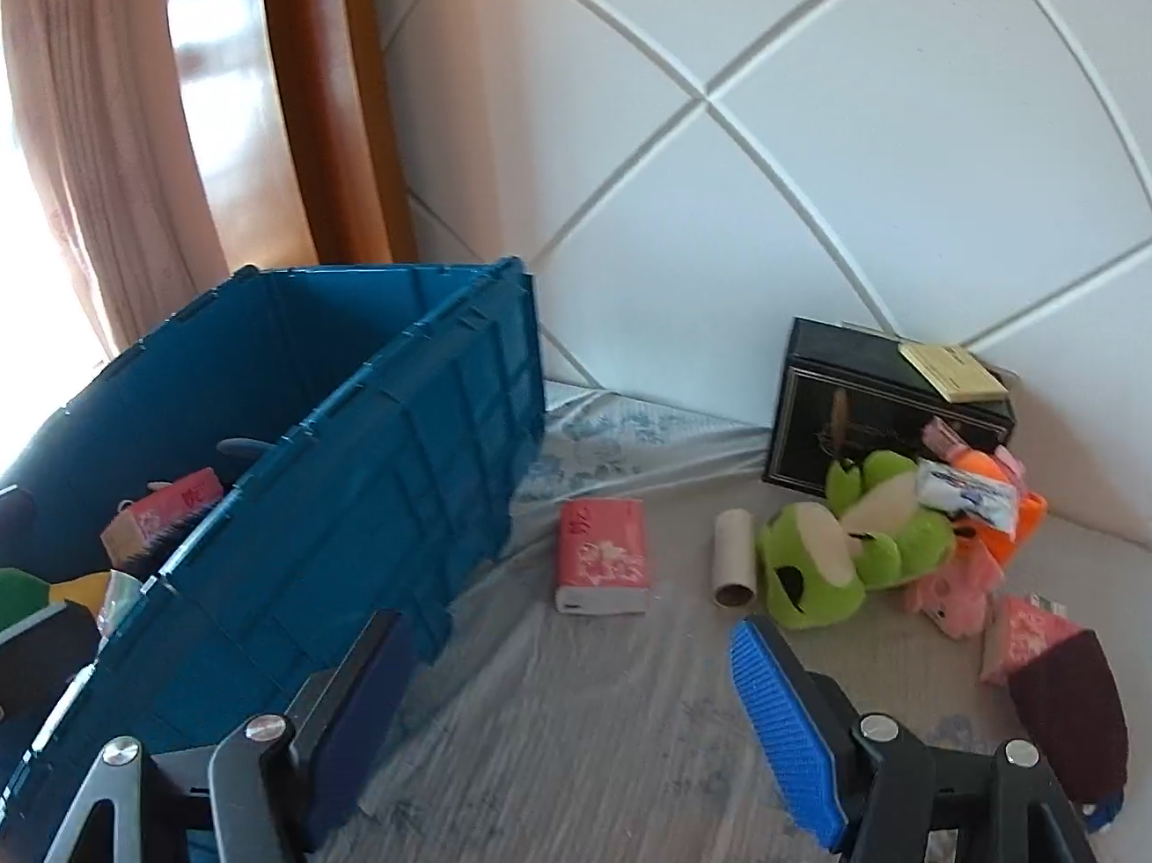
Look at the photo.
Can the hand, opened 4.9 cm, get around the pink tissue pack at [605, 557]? no
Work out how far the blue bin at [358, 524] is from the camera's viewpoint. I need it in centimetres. 31.0 cm
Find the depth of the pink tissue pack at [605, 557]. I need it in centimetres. 52.8 cm
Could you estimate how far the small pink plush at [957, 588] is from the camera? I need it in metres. 0.438 m
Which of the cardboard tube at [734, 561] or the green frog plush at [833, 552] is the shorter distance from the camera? the green frog plush
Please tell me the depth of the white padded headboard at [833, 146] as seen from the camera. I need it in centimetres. 46.5 cm
